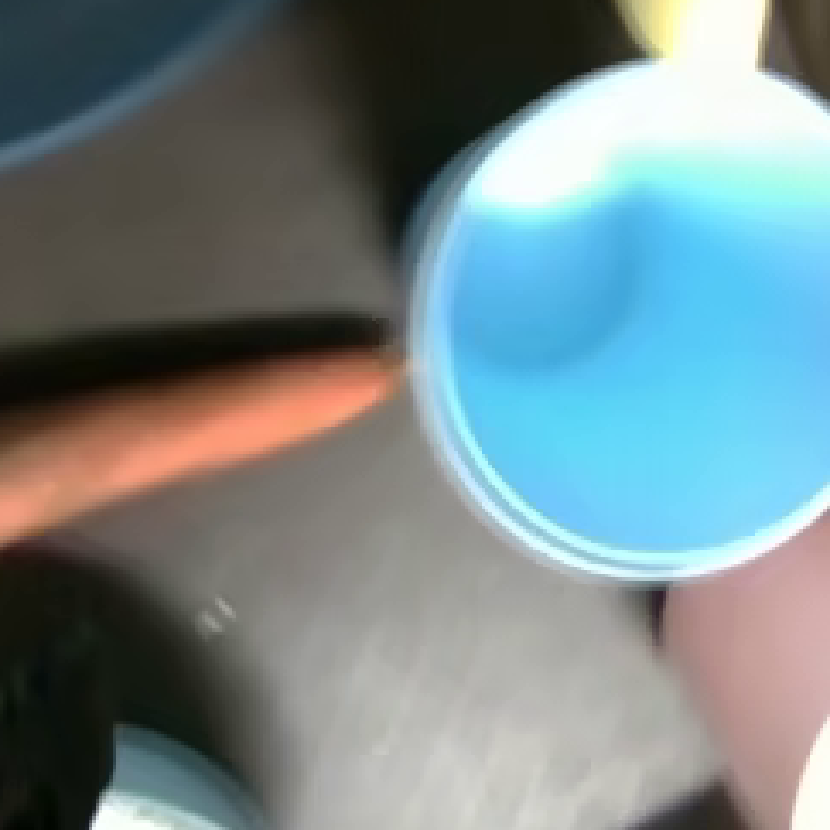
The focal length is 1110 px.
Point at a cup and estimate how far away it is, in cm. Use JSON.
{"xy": [660, 312], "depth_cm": 21.6}
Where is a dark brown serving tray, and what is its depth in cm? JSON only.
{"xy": [425, 684], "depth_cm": 25.2}
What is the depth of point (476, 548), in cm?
25.1
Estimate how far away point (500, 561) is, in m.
0.253
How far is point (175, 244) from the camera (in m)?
0.227
